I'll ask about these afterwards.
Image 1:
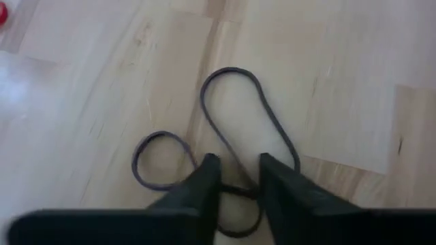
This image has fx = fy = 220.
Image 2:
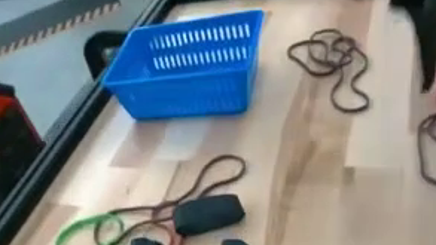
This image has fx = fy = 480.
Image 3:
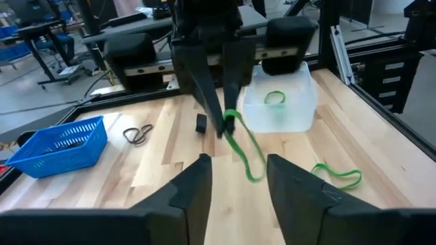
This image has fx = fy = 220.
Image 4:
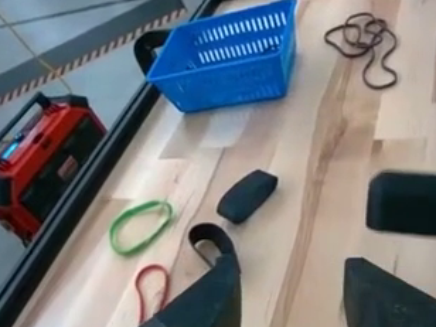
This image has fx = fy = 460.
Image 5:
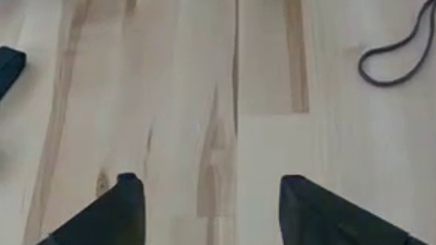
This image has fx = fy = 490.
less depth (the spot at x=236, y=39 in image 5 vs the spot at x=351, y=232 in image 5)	The spot at x=351, y=232 in image 5.
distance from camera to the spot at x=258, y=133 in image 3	42.1 centimeters.
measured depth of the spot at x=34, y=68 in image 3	493.8 centimeters.
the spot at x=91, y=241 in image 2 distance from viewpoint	39.4 centimeters.
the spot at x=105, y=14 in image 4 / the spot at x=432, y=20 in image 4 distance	340.3 centimeters.
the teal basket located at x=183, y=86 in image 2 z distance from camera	46.9 centimeters.
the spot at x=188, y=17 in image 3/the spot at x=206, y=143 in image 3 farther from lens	The spot at x=206, y=143 in image 3.
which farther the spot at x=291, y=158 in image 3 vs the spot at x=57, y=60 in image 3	The spot at x=57, y=60 in image 3.
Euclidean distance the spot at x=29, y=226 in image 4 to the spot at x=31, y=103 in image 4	46.3 centimeters.
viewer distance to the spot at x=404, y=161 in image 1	9.8 centimeters.
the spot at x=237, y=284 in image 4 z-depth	9.1 centimeters.
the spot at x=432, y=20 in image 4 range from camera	47.5 centimeters.
